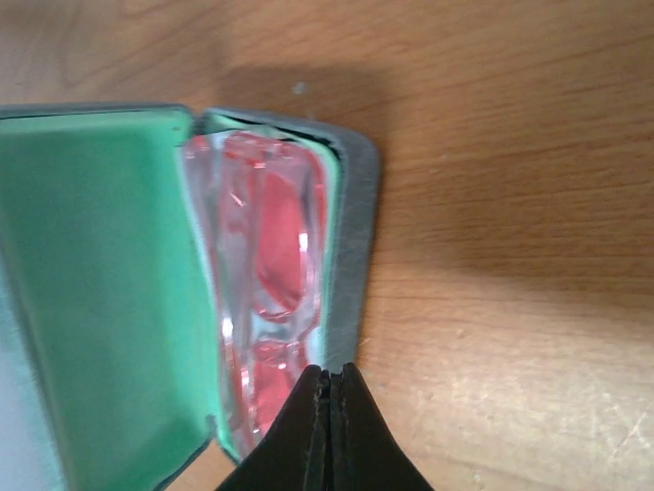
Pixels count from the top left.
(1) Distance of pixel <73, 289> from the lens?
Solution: 12 cm
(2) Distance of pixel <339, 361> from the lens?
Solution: 13 cm
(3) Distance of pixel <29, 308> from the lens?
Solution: 11 cm
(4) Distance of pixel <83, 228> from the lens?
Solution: 11 cm
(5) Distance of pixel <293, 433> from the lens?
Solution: 6 cm
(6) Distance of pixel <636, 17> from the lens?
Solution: 7 cm
